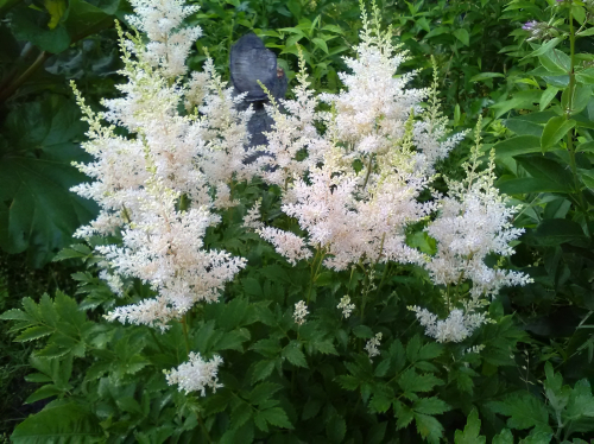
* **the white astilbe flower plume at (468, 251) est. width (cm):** 14.8
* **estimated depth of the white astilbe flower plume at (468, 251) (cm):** 109.0
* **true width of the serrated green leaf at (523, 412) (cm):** 4.3
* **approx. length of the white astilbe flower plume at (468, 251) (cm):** 28.3
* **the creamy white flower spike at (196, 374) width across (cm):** 5.8
